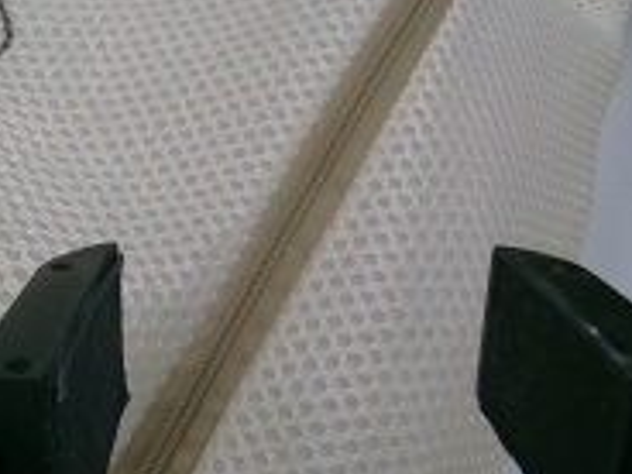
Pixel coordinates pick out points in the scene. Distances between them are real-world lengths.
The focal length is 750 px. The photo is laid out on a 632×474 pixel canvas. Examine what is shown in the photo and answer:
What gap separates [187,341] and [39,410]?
0.297 ft

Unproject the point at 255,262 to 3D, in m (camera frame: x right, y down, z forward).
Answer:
(-0.014, 0.006, 0.166)

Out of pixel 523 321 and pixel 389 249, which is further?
pixel 389 249

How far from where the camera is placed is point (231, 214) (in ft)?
0.565

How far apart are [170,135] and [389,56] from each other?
2.27 inches

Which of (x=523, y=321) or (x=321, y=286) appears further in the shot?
(x=321, y=286)

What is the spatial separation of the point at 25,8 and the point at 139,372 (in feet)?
0.331

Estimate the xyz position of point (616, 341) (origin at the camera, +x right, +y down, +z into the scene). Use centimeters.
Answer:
(3.1, 1.1, 8.2)

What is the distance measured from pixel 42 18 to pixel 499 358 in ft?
0.481

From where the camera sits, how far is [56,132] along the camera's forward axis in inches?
6.95

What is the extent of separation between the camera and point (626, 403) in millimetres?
77

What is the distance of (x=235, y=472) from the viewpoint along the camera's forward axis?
147 mm

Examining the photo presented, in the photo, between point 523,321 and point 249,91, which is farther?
point 249,91

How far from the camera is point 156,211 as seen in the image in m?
0.173

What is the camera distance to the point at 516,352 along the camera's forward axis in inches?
3.92

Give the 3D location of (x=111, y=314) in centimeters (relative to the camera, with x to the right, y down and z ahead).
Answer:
(-2.7, 1.0, 9.6)

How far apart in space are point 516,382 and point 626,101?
196 millimetres

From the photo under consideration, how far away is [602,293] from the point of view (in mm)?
94

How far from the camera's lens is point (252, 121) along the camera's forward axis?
0.184 metres

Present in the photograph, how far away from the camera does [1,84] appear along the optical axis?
0.583 ft

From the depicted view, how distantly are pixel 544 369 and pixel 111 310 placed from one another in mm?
55
